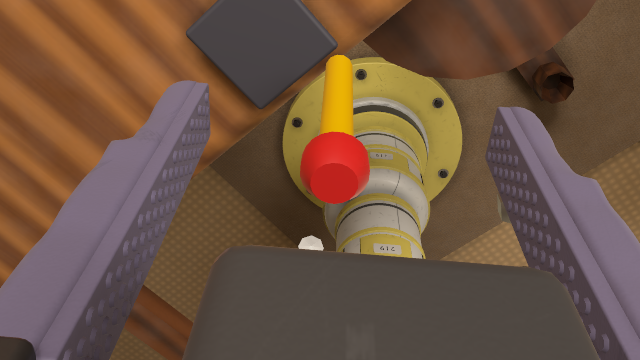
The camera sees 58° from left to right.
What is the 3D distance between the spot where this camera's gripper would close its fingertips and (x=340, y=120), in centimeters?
16.1

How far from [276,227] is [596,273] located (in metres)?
1.46

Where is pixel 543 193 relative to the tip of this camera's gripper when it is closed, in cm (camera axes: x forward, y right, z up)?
(-4.3, 3.9, -2.0)

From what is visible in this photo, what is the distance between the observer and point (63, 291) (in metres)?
0.09

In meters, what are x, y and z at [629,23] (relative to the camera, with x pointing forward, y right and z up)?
(1.216, 0.650, 0.329)

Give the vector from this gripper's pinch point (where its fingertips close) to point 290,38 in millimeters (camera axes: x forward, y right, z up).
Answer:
(297, -32, 96)

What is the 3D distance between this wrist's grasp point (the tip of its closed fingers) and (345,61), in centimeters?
25.5

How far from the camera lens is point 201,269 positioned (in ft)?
5.37

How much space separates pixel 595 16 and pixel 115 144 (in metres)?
1.29

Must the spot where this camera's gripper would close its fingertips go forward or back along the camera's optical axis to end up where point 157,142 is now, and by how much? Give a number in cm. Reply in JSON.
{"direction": "back", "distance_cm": 3.8}

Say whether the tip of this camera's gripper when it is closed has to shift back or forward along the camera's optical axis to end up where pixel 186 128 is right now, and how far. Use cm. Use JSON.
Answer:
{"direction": "back", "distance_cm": 2.6}

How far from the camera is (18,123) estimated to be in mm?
542

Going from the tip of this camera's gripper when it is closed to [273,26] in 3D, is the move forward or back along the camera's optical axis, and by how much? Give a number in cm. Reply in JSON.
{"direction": "forward", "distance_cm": 29.2}

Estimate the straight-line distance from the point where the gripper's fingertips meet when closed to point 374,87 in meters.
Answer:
1.13

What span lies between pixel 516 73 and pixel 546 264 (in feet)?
4.12

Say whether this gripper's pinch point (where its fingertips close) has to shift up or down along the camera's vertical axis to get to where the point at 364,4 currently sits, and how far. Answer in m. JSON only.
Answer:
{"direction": "up", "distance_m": 0.126}

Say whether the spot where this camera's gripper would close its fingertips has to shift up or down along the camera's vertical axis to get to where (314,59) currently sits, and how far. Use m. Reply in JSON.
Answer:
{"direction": "up", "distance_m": 0.081}

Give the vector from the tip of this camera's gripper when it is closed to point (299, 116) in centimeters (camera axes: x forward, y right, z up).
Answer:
(115.6, -5.6, 12.8)

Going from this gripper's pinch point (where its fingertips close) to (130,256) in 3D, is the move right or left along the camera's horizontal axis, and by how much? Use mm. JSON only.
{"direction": "left", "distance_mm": 44}

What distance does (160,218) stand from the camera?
4.91 inches
